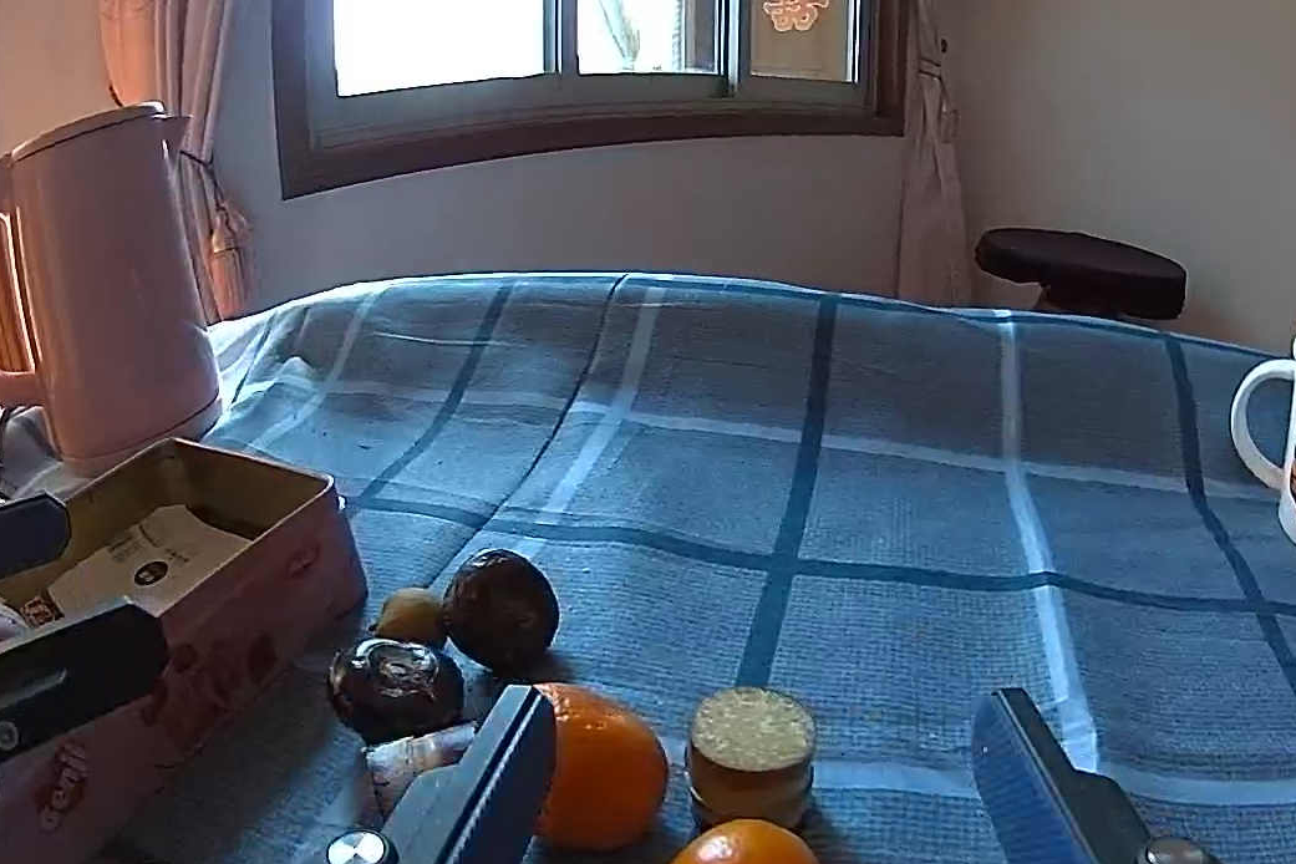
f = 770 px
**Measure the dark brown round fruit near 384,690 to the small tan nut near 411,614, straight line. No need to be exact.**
4cm

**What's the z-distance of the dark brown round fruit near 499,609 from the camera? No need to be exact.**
24cm

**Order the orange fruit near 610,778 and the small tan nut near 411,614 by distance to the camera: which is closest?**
the orange fruit

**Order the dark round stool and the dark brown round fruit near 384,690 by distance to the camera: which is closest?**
the dark brown round fruit

